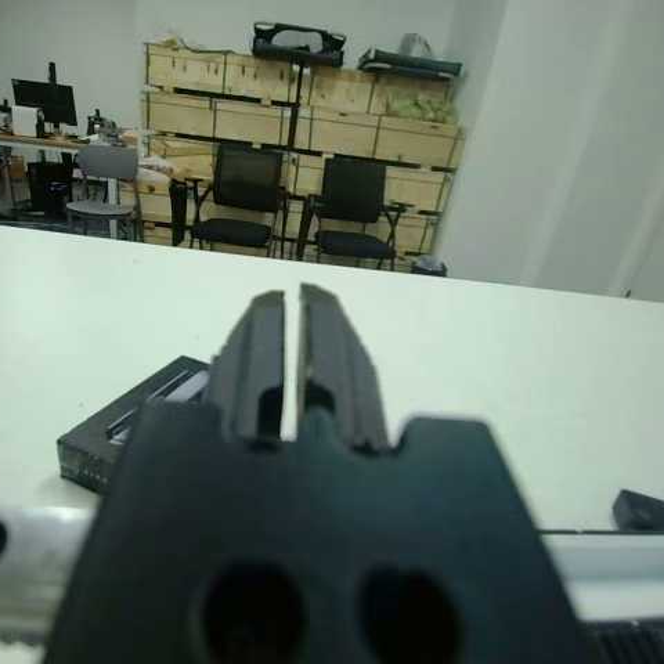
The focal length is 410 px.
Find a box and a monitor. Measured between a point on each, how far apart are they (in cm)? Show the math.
Box: pixel (90, 448), depth ≈ 20.8 cm
Monitor: pixel (50, 97), depth ≈ 273.3 cm
Difference across the image ≈ 222.2 cm
Depth difference = 273.3 − 20.8 = 252.5 cm
Distance = √(difference across the image² + depth difference²) = √(222.2² + 252.5²) = 336.3 cm
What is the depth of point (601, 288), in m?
1.973
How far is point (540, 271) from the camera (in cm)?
208.2
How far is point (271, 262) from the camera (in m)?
0.654
